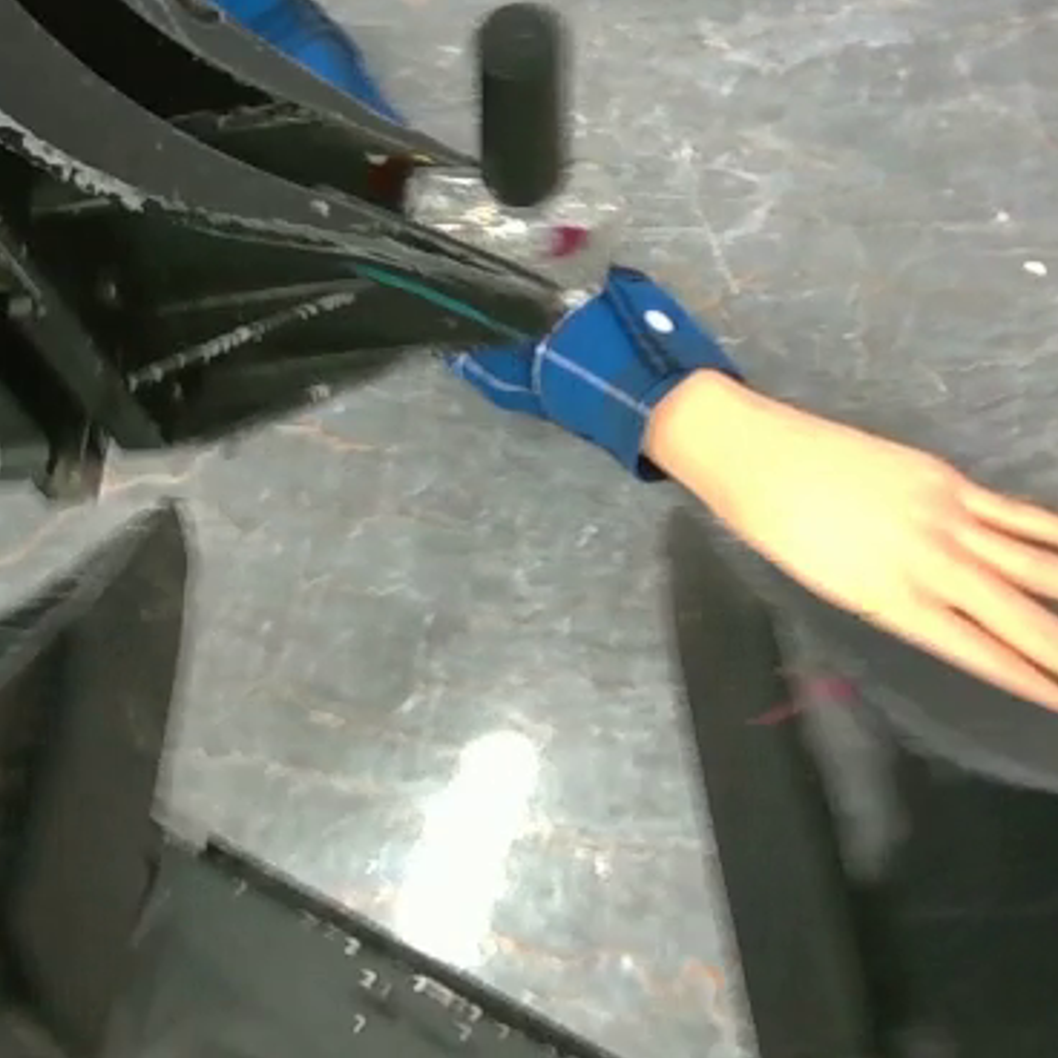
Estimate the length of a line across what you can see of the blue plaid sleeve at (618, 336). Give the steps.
True size: about 7.6 cm
Edges: (552, 423), (659, 284)
Size in pixels = sqrt((659 - 552)^2 + (423 - 284)^2) = 175 px
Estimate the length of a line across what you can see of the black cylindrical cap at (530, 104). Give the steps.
True size: about 1.3 cm
Edges: (482, 106), (565, 103)
Size in pixels = sqrt((565 - 482)^2 + (106 - 103)^2) = 83 px
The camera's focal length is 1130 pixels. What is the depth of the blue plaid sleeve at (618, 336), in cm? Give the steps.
Distance = focal length * true size / size in pixels = 1130 * 7.6 / 175 = 49.1 cm
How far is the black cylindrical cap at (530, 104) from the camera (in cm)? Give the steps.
Distance = focal length * true size / size in pixels = 1130 * 1.3 / 83 = 17.7 cm
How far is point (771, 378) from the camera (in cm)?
48.7
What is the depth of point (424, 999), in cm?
43.2
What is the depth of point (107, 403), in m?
0.20
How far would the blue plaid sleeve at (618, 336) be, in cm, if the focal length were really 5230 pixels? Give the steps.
Distance = focal length * true size / size in pixels = 5230 * 7.6 / 175 = 227.1 cm
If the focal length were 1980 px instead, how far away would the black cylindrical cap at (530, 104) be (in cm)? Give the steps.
Distance = focal length * true size / size in pixels = 1980 * 1.3 / 83 = 31.0 cm
